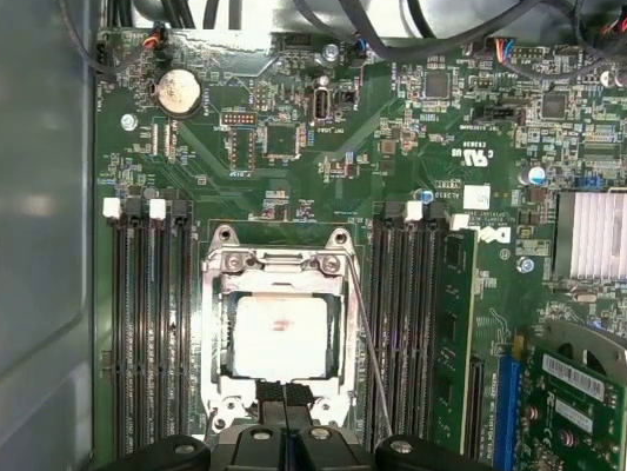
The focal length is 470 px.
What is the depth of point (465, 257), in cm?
20.3
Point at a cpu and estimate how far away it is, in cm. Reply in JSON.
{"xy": [282, 336], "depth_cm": 22.3}
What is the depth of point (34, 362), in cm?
17.1
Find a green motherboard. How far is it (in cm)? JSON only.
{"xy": [282, 158], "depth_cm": 22.6}
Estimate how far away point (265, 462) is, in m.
0.100
